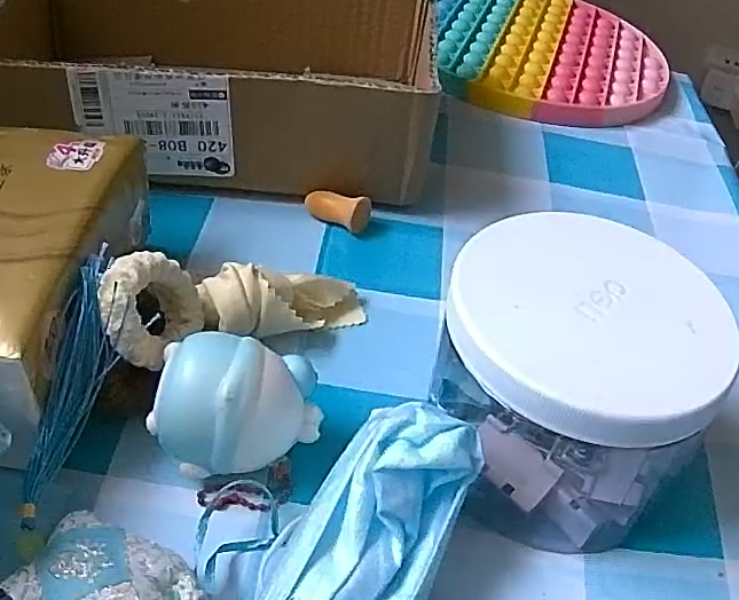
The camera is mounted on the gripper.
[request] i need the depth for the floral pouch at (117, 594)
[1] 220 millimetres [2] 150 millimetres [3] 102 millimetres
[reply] 1
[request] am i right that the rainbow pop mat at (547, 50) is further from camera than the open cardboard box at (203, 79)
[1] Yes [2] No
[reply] 1
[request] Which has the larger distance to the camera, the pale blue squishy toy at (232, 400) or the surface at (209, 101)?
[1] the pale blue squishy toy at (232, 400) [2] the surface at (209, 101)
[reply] 2
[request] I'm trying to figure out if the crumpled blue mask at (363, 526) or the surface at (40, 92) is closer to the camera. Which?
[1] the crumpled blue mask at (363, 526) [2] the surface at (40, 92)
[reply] 1
